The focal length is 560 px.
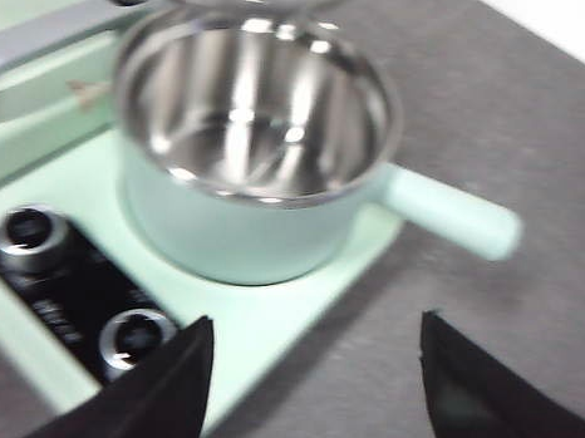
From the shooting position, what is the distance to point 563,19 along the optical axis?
2.100 feet

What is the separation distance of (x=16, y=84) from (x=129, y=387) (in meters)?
0.286

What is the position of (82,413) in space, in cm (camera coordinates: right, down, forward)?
(-3.0, 2.8, 8.5)

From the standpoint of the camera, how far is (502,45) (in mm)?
633

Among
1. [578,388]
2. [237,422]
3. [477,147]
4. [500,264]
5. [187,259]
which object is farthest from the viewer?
[477,147]

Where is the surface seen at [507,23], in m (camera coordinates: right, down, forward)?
(0.258, -0.235, 0.663)

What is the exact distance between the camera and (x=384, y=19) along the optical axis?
2.030 feet

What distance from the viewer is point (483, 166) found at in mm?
512

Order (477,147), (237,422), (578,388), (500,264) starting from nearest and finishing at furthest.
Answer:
(237,422) < (578,388) < (500,264) < (477,147)

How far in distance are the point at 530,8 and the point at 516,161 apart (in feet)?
0.817

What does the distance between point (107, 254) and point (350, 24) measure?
15.51 inches

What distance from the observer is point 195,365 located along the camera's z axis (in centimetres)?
10.7

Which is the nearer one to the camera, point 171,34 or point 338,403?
point 171,34

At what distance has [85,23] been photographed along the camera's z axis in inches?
13.08

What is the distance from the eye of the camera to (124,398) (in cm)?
8.9

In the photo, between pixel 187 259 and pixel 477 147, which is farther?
pixel 477 147

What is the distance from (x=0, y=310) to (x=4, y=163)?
87 millimetres

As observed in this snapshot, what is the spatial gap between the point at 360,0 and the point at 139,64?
393 millimetres

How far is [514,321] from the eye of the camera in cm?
42.1

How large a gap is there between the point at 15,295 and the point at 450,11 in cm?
55.7

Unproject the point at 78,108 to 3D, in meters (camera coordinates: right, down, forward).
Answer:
(-0.131, -0.068, 0.352)

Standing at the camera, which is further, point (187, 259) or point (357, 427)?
point (357, 427)

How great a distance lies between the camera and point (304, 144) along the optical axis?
0.362 metres
